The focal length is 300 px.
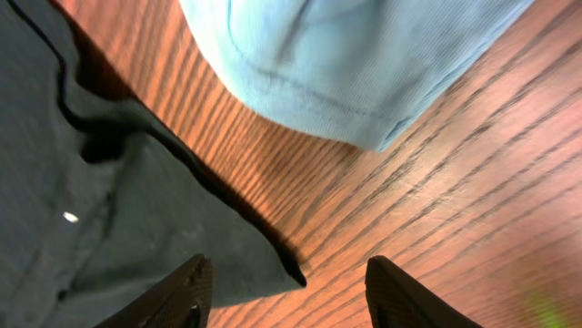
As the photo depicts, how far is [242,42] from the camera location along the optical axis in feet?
0.287

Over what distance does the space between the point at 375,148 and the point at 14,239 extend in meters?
0.258

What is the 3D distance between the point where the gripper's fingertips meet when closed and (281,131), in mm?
52

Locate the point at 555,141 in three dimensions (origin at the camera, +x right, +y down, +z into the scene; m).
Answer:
(0.089, -0.007, 0.097)

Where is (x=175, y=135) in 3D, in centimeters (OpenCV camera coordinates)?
(-4.9, -1.2, 12.9)

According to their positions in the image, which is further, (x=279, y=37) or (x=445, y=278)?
(x=445, y=278)

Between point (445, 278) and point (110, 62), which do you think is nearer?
point (110, 62)

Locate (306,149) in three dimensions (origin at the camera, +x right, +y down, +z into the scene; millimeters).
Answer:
(8, -5, 120)

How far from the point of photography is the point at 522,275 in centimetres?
13.3

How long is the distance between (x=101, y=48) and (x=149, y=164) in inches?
2.12

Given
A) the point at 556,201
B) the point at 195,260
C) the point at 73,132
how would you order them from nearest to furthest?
the point at 195,260 < the point at 556,201 < the point at 73,132

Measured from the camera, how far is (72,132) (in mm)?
140

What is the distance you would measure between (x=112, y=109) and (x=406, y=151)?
4.89 inches

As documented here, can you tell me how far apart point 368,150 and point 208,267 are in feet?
0.233

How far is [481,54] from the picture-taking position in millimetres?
86

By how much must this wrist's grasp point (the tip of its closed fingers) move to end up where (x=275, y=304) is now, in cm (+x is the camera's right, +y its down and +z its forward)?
(-0.8, 5.6, 9.5)

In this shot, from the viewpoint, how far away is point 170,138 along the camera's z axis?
0.131 metres

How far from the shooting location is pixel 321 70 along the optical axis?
0.301 feet

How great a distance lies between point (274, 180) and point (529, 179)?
0.098 meters

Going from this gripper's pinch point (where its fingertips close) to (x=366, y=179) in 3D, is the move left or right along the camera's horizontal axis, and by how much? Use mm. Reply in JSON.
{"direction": "right", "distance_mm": 33}

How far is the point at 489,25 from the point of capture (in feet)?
0.264

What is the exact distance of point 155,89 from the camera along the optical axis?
0.118 metres

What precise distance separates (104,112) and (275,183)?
0.083m

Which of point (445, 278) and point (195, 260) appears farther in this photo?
point (445, 278)

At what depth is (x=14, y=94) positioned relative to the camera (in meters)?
0.136

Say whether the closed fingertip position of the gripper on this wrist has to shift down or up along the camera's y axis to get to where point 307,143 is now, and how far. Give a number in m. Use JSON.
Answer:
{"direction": "up", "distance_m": 0.043}

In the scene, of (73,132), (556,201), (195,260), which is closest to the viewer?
(195,260)
